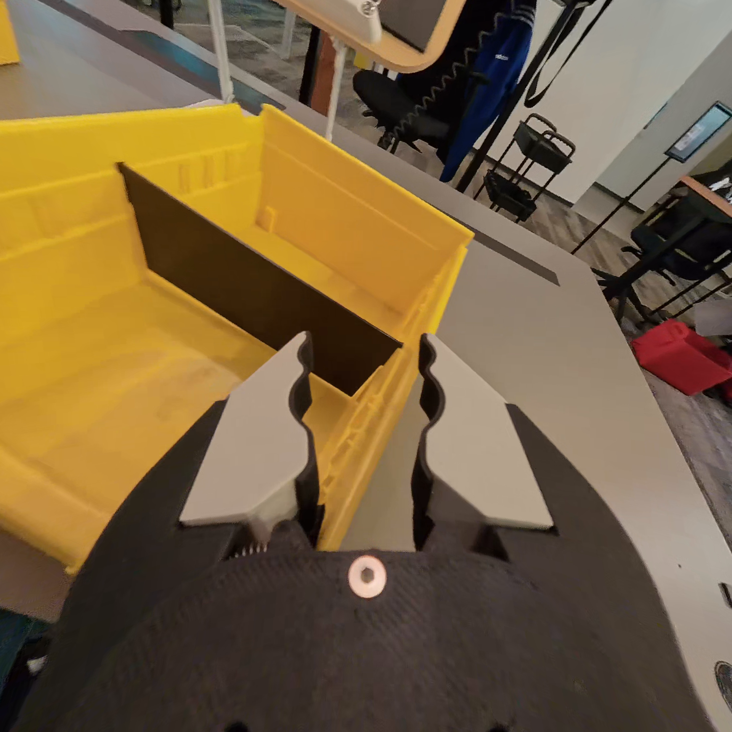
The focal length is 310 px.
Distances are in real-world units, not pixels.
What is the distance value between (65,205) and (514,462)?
24.2 centimetres

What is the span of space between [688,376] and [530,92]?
2024 mm

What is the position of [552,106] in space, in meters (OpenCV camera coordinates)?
(2.066, -2.874, 3.407)

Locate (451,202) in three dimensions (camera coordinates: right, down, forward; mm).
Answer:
(163, -312, 586)

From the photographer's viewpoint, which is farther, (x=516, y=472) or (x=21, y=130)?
(x=21, y=130)

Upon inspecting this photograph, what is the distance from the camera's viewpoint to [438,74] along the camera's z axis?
170.2 cm

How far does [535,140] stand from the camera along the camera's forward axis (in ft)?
5.238

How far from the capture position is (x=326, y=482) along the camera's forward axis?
0.140m

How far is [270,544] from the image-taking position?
0.188 feet

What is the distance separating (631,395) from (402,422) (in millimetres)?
363

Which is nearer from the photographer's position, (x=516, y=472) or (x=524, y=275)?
(x=516, y=472)

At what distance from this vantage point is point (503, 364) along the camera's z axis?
34.4 centimetres

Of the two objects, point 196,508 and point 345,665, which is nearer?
point 345,665

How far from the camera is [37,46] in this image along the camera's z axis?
0.372m

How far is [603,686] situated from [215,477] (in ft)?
0.239

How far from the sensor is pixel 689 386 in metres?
2.059

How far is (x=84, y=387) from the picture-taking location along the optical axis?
0.573ft

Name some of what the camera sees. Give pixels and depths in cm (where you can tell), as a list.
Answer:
- cart (530, 175)
- empty yellow bin (99, 357): 18.6 cm
- red container (681, 360): 197.6 cm
- black divider (245, 285): 19.7 cm
